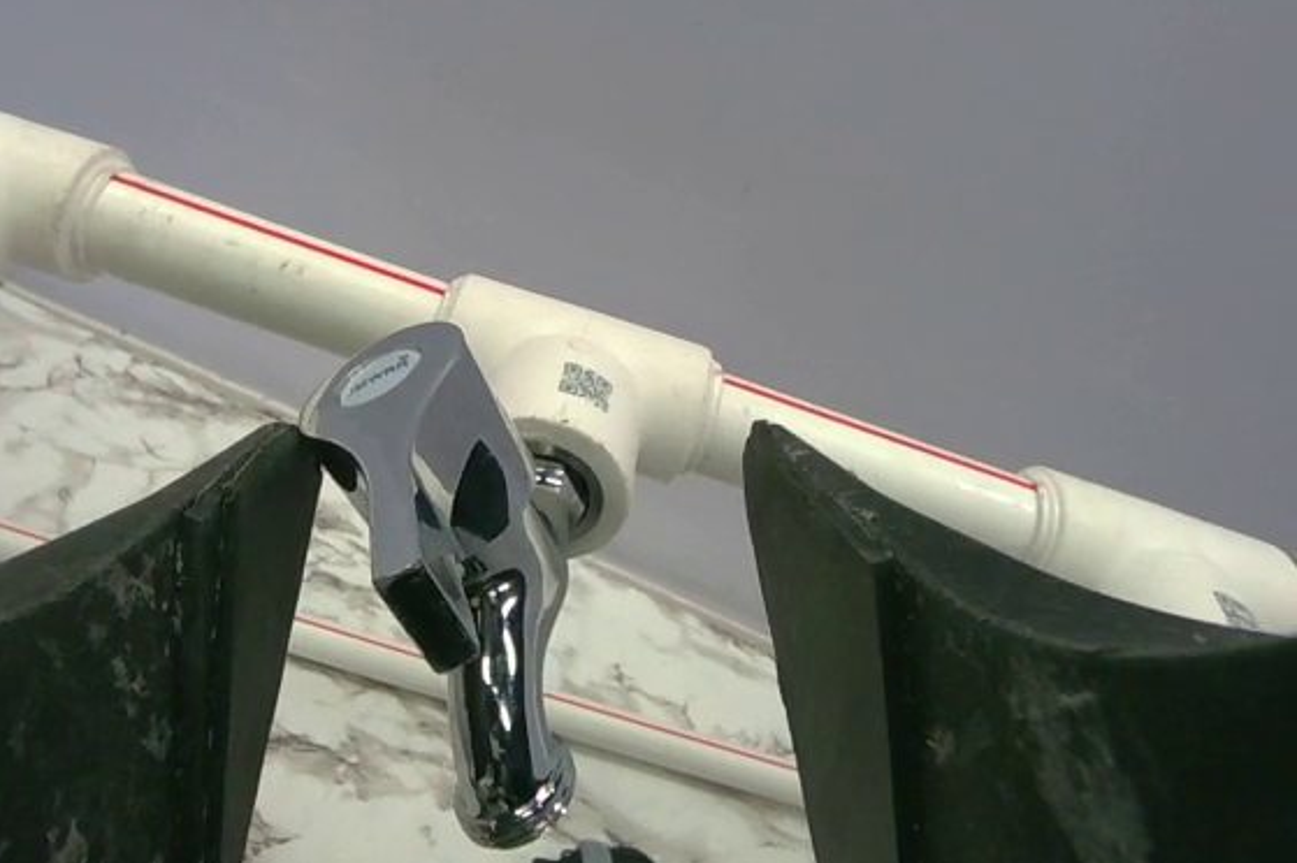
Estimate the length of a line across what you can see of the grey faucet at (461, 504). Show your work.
Actual size: about 7.5 cm
Edges: (395, 336), (572, 787)
Apparent size = sqrt((572 - 395)^2 + (787 - 336)^2) = 484 px
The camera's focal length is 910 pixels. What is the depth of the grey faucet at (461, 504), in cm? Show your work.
Distance = focal length * actual size / apparent size = 910 * 7.5 / 484 = 14.1 cm
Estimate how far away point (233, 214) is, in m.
0.21
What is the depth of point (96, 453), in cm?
65.4
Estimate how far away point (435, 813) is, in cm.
50.6
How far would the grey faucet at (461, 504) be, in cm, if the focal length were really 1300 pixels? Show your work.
Distance = focal length * actual size / apparent size = 1300 * 7.5 / 484 = 20.1 cm
